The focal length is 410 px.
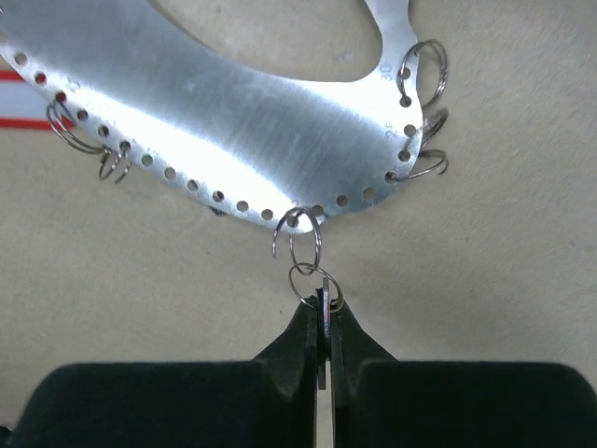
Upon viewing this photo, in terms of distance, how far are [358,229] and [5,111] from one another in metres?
0.151

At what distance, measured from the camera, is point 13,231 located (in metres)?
0.187

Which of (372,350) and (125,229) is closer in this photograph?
(372,350)

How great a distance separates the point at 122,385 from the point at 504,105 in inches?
6.16

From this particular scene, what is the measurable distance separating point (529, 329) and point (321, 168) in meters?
0.113

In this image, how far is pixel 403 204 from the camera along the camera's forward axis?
0.527 feet

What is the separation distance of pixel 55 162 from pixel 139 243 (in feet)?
0.154

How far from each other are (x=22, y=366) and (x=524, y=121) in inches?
9.88

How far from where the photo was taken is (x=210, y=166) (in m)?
0.165

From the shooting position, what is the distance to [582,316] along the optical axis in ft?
0.529

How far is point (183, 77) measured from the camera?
0.160 meters

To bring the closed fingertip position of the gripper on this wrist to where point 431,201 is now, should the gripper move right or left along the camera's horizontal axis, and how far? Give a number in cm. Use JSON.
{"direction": "right", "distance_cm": 4.3}

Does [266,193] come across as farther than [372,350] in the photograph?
Yes

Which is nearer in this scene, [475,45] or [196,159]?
[475,45]

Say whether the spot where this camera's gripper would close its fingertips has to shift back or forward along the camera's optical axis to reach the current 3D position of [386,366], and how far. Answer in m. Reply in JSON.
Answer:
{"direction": "back", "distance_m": 0.114}

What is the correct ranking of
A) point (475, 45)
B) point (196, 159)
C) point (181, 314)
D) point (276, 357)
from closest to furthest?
point (276, 357) → point (475, 45) → point (196, 159) → point (181, 314)

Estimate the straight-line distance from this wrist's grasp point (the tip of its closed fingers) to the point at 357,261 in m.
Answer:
0.029

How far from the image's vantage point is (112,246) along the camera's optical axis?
0.597ft

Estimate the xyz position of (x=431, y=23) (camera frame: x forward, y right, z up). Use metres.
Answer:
(0.144, 0.048, 0.073)

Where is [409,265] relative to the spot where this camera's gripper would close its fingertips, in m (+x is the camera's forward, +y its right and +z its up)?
(0.019, 0.037, 0.011)

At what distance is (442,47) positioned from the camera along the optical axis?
145 millimetres

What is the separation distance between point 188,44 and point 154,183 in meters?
0.056

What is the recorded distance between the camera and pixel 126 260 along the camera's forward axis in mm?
183

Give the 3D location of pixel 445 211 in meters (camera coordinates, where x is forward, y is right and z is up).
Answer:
(0.159, 0.059, 0.005)

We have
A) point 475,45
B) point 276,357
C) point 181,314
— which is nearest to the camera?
point 276,357

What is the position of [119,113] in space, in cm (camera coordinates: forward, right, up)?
(16.5, -7.0, 4.4)

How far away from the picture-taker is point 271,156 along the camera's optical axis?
0.160 m
